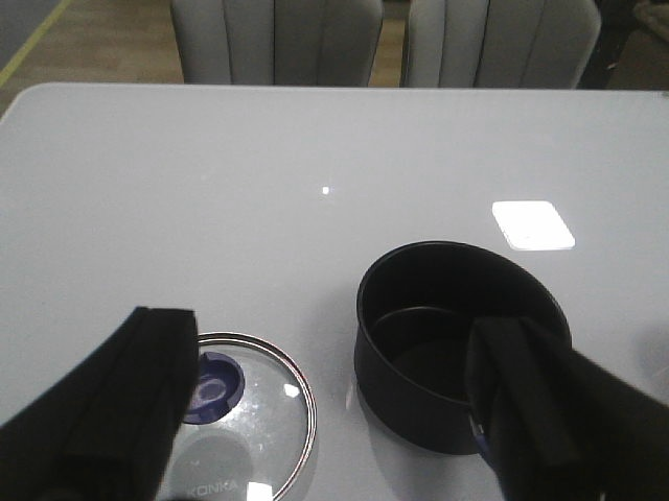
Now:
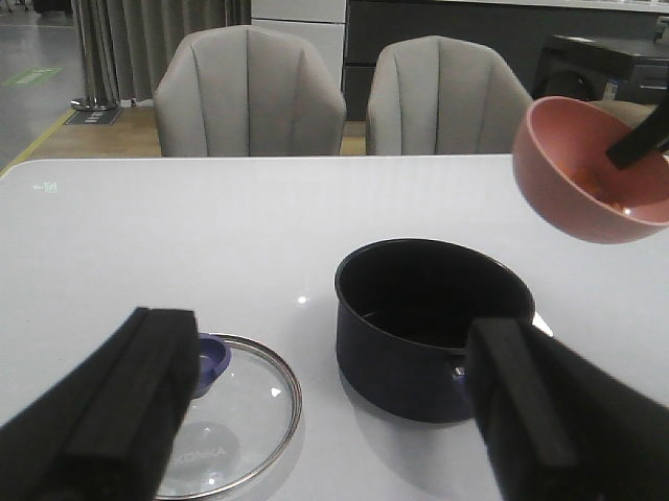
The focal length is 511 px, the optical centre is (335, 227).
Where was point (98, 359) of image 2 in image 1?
on the gripper
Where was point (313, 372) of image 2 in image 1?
[329, 381]
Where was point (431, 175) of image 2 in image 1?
[470, 119]
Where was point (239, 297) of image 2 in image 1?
[258, 283]
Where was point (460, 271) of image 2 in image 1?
[492, 284]
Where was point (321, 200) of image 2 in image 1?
[348, 152]
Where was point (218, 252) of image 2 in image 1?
[238, 220]
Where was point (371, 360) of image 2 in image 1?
[389, 396]
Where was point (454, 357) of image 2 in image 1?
hidden
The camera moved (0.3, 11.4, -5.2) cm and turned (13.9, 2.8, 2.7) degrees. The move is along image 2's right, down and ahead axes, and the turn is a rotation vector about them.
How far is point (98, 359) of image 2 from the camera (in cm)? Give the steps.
Same point in image 1: it moves with the camera, so can't triangulate
Estimated depth ≈ 8.6 cm
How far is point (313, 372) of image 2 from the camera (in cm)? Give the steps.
Same point in image 1: (329, 381)
Lens distortion: small
With the camera's turn undone = (329, 381) rotated by (-13.9, -2.8, -2.7) degrees = (313, 531)
Shift in y = 531 − 372 = 159 px
Pixels from centre = 531 − 227 = 304 px
Depth = (focal length × move down − pixels from centre × move ahead) / shift = (511 × 11.4 − 304 × (-5.2)) / 159 = (5825.4 − (-1580.8)) / 159 = 7406.2 / 159 = 46.6 cm
